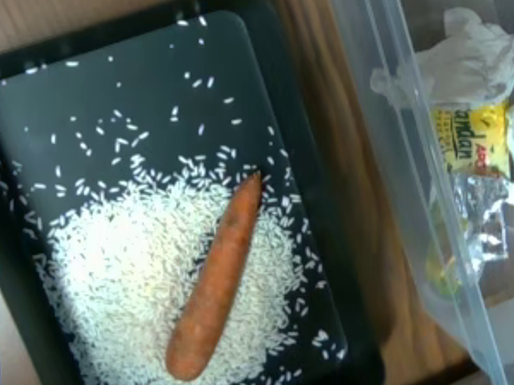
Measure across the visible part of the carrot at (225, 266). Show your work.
Actual size ≈ 12.8 cm
Endpoints: (178, 379), (262, 180)
Size in the image = √((262 − 178)² + (379 − 180)²) = 216 px
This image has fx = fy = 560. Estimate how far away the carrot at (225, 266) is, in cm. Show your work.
Distance = focal length × actual size / size in the image = 560 × 12.8 / 216 = 33.2 cm
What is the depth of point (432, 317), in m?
0.39
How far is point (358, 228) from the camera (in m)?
0.37
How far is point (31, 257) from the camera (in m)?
0.33
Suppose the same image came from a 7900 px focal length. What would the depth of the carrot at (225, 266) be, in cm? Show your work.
Distance = focal length × actual size / size in the image = 7900 × 12.8 / 216 = 468.1 cm
